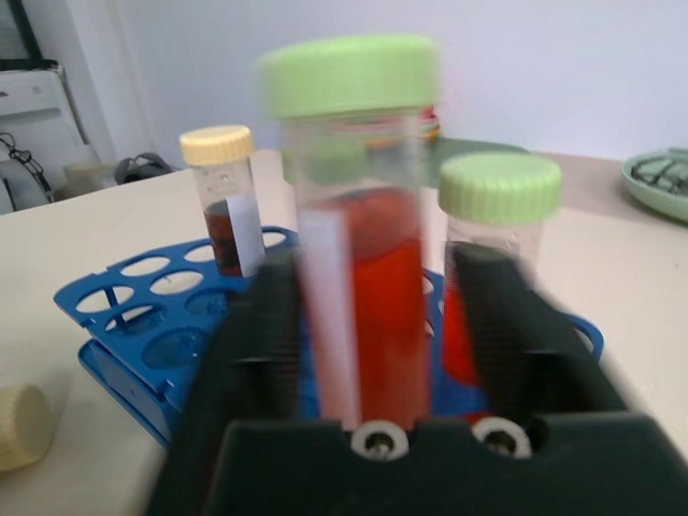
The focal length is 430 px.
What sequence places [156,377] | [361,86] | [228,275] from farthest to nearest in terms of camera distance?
[228,275]
[156,377]
[361,86]

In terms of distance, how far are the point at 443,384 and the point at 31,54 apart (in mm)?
1736

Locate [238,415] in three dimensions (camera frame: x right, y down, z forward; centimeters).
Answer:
(-1.7, 2.7, 7.3)

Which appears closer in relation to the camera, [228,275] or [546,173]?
[546,173]

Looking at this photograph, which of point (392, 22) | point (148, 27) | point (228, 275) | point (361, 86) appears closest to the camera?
point (361, 86)

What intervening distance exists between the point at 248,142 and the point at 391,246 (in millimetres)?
121

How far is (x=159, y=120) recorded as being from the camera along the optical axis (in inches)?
46.21

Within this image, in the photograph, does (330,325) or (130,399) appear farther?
(130,399)

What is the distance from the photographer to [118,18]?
43.67 inches

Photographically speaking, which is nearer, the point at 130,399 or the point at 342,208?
the point at 342,208

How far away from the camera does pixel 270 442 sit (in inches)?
2.24

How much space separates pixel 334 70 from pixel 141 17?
1186 mm

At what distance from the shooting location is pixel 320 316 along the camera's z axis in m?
0.11

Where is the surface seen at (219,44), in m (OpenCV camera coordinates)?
(-0.247, -0.442, 0.877)

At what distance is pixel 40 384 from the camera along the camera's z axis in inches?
8.86

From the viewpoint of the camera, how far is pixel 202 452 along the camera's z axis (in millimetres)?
66

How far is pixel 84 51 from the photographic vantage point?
45.75 inches

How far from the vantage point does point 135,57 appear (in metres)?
1.10

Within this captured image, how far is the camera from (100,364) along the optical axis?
0.20 metres

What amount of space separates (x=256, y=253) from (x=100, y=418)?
0.11 meters

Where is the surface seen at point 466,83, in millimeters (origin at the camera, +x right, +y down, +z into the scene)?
(180, -247, 600)

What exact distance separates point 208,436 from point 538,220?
93 mm

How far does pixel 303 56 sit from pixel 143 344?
0.14 m
